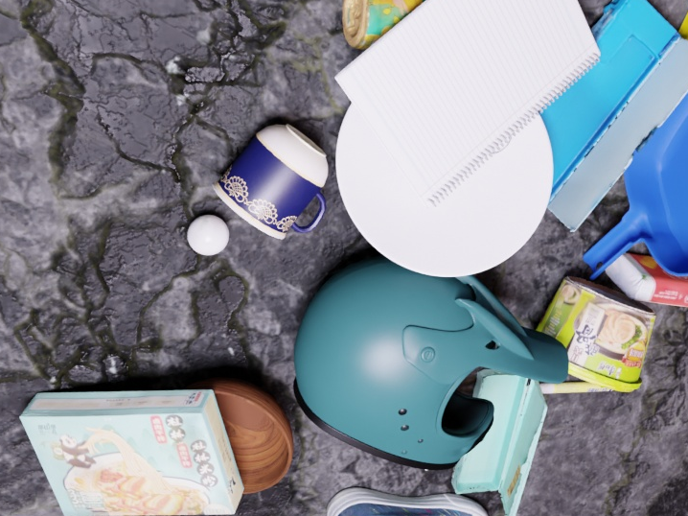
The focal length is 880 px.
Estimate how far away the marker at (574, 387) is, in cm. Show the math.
Edge pixels: (540, 389), (607, 387)
Real size across the view ≈ 8.8 cm
Size in the image = √((607 − 540)² + (389 − 387)²) = 67 px
Depth = focal length × real size ÷ size in the image = 880 × 8.8 ÷ 67 = 115.6 cm
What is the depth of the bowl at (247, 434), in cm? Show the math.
Edge pixels: (211, 379), (266, 489)
Real size across the view ≈ 13.4 cm
Size in the image = √((266 − 211)² + (489 − 379)²) = 123 px
Depth = focal length × real size ÷ size in the image = 880 × 13.4 ÷ 123 = 95.9 cm
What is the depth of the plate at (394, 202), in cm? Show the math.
Edge pixels: (336, 179), (552, 179)
Real size across the view ≈ 22.3 cm
Size in the image = 552 − 336 = 216 px
Depth = focal length × real size ÷ size in the image = 880 × 22.3 ÷ 216 = 90.9 cm
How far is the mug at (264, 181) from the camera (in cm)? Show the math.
Edge pixels: (241, 151), (322, 217)
Real size across the view ≈ 10.3 cm
Size in the image = √((322 − 241)² + (217 − 151)²) = 104 px
Depth = focal length × real size ÷ size in the image = 880 × 10.3 ÷ 104 = 87.2 cm
